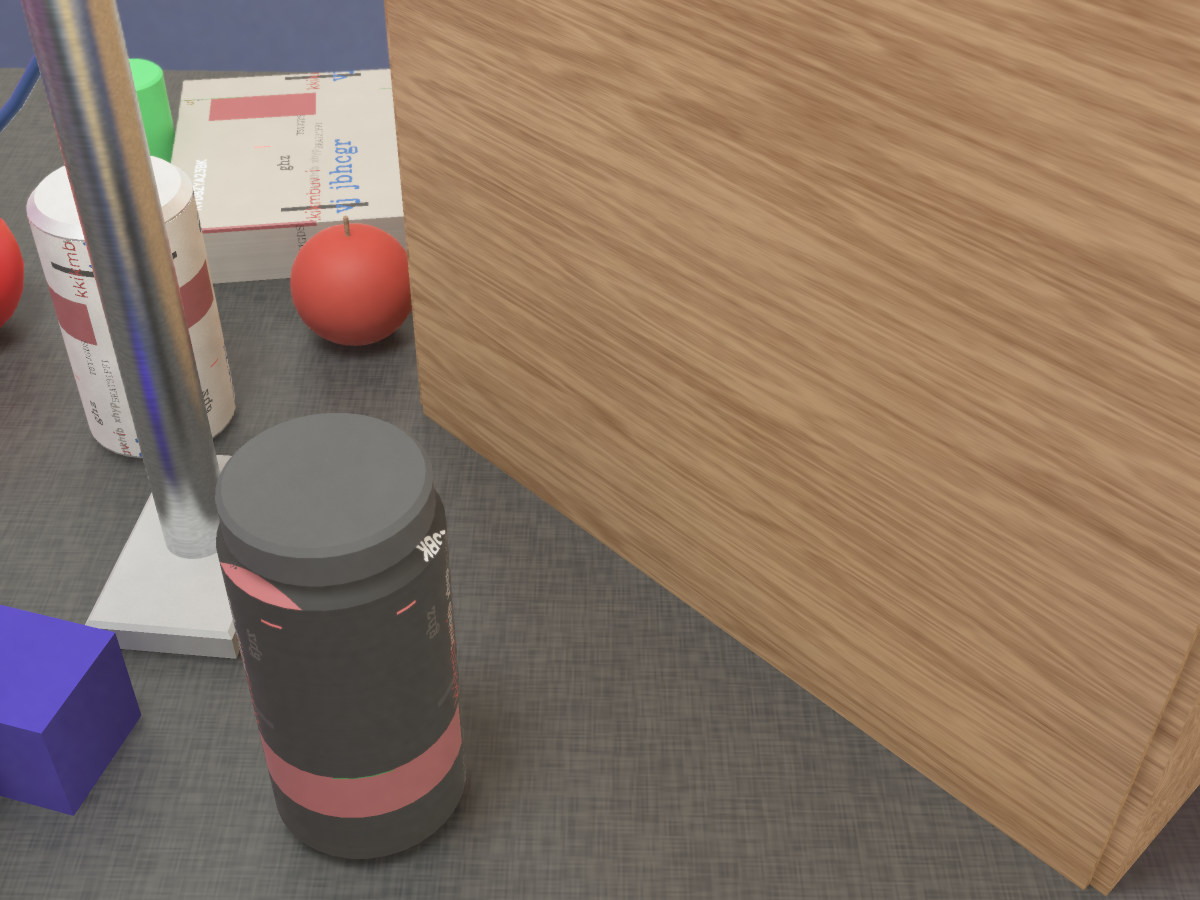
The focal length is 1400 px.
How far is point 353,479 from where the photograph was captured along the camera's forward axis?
403mm

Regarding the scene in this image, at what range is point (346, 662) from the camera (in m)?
0.406

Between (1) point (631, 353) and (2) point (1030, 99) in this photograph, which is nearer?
(2) point (1030, 99)

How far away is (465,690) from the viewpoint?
0.533m

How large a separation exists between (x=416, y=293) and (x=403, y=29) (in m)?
0.123

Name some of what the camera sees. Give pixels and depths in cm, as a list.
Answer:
- jar [346,629]: 39.7 cm

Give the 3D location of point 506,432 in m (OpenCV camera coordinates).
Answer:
(-0.041, -0.008, 0.611)

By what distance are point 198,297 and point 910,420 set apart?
319mm

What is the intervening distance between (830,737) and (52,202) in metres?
0.371

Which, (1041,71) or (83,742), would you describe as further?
(83,742)

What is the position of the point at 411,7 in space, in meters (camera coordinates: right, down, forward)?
(-0.070, -0.163, 0.518)

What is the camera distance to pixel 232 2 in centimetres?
296.8

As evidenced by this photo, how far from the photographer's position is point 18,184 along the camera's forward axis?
81.2 centimetres

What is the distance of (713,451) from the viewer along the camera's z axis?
20.03 inches

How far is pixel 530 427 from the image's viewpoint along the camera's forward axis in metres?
0.594

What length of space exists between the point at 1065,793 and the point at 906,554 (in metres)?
0.093

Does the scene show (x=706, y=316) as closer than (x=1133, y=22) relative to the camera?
No

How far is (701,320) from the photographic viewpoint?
1.574 feet
